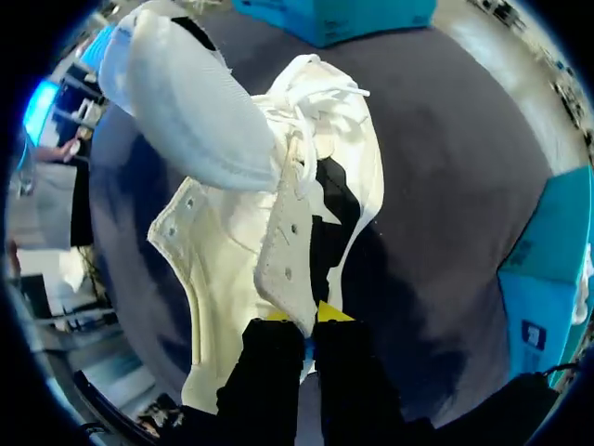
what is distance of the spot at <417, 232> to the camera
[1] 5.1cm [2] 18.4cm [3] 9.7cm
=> [2] 18.4cm
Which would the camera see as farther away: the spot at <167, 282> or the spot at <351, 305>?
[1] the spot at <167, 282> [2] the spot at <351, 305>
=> [1] the spot at <167, 282>
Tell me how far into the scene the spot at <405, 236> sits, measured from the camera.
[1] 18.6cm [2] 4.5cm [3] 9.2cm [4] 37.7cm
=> [1] 18.6cm
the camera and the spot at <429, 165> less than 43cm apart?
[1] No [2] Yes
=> [2] Yes
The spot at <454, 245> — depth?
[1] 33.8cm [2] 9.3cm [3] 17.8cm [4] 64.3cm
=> [3] 17.8cm
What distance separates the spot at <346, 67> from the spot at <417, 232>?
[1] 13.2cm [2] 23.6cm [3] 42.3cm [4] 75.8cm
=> [2] 23.6cm
